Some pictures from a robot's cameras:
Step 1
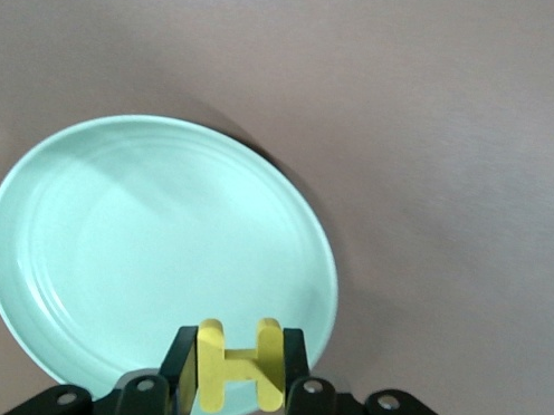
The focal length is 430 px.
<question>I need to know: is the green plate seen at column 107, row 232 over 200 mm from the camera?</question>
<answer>Yes</answer>
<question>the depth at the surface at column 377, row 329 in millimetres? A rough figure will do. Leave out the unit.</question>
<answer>276</answer>
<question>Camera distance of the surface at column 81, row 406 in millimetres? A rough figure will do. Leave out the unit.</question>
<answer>108</answer>
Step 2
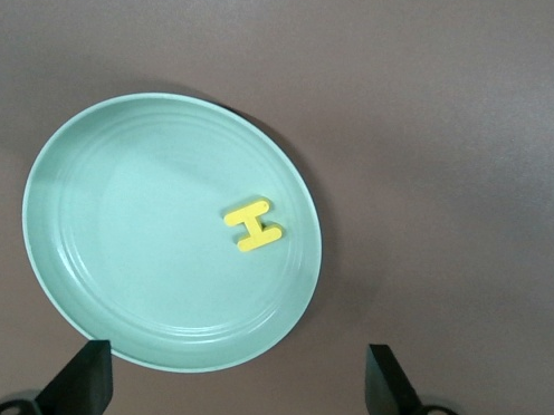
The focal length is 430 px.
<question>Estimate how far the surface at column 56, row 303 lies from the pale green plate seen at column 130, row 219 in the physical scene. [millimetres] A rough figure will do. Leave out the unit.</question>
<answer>78</answer>
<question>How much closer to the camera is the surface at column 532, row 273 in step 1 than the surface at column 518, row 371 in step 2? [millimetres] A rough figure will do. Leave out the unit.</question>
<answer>70</answer>
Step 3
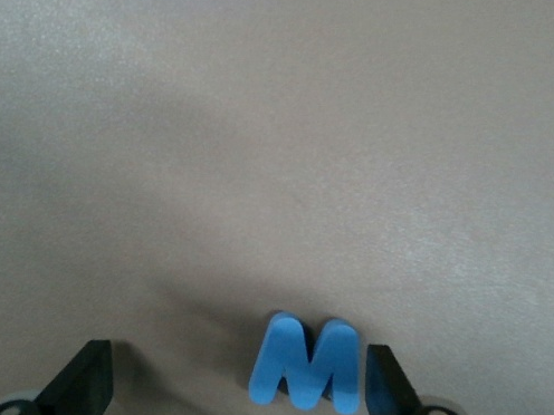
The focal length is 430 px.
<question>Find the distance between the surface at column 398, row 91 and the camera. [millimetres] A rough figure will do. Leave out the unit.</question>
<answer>152</answer>
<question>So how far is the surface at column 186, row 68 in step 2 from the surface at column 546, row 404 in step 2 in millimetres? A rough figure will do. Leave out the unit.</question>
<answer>359</answer>
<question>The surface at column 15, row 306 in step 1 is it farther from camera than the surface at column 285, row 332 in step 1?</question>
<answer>Yes</answer>
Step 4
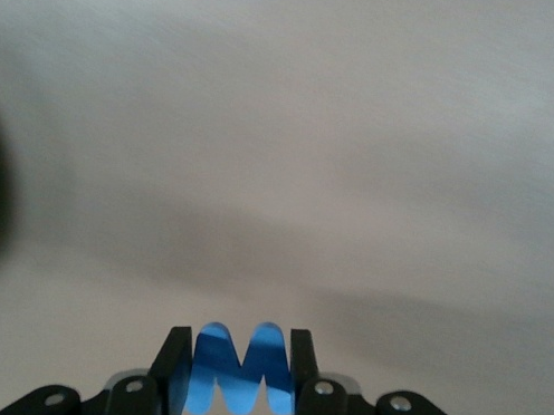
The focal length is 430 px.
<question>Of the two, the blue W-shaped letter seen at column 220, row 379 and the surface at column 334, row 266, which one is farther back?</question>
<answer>surface at column 334, row 266</answer>
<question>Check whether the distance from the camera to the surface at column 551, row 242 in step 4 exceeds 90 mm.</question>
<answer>Yes</answer>
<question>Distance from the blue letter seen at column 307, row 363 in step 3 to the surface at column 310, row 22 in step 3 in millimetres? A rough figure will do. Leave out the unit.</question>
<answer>117</answer>
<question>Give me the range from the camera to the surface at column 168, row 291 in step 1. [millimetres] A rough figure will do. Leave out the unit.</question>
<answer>269</answer>
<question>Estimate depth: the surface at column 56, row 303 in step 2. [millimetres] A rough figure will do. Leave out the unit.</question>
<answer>300</answer>
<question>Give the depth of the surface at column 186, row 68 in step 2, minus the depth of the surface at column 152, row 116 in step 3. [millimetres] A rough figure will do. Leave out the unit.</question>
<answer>121</answer>
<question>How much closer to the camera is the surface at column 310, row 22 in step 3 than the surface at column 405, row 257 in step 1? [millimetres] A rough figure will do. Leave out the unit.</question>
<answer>107</answer>
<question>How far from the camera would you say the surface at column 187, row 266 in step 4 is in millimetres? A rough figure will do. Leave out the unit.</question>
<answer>237</answer>
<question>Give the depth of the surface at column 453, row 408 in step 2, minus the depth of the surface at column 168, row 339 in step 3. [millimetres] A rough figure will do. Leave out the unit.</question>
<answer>190</answer>
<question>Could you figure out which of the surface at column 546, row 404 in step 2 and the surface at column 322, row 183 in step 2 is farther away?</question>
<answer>surface at column 546, row 404 in step 2</answer>
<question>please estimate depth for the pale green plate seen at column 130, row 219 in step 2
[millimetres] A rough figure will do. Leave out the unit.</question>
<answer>302</answer>
